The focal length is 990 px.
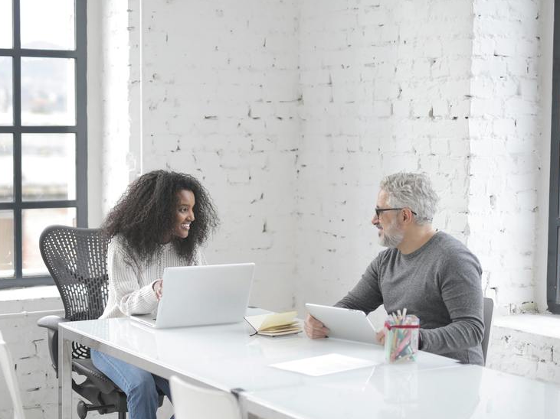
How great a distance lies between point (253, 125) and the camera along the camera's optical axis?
190 inches

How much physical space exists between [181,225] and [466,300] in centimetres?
116

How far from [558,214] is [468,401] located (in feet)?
5.98

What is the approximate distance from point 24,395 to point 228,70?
5.92 feet

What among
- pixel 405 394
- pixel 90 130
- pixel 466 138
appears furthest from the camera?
pixel 90 130

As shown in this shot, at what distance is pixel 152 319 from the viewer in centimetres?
354

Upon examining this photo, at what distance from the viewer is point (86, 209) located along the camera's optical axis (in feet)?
15.7

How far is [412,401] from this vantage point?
8.16 feet

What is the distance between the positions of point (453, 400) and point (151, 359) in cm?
91

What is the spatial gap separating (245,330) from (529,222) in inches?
57.7

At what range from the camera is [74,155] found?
4776 mm

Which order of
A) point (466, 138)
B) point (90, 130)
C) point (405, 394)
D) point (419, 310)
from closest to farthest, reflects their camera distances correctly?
point (405, 394) < point (419, 310) < point (466, 138) < point (90, 130)

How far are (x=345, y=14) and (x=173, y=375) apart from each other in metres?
2.60

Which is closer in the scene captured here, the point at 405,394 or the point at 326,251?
the point at 405,394

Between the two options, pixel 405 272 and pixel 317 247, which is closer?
pixel 405 272

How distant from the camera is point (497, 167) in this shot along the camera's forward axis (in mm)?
4107

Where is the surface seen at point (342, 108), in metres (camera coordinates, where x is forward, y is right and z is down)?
(4.69, 0.29, -0.48)

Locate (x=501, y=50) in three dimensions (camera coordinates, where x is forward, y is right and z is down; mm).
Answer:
(4090, 902, -652)

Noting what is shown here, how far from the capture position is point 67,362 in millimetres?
3602

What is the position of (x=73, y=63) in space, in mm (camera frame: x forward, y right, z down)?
(4762, -1009, -713)

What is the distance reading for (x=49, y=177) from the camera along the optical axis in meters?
4.71

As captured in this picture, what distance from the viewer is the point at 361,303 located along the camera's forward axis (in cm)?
368

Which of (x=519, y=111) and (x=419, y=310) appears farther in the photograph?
(x=519, y=111)
